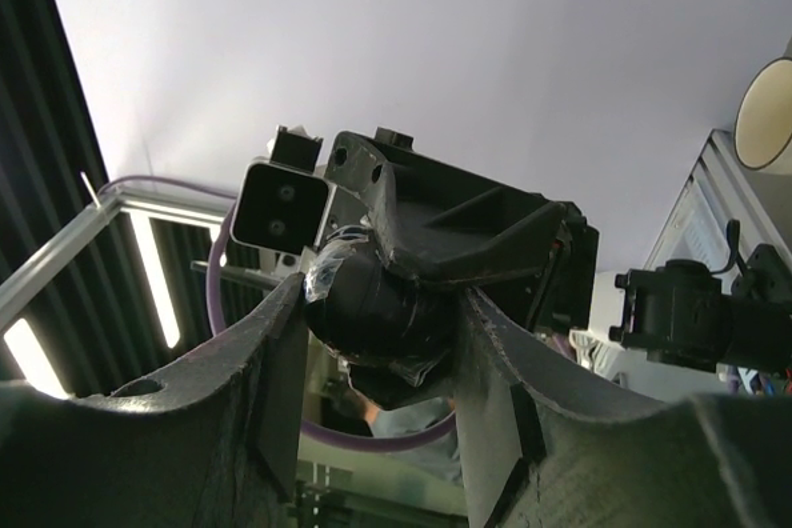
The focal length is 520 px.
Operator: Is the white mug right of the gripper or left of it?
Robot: right
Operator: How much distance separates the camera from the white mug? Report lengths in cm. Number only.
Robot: 41.0
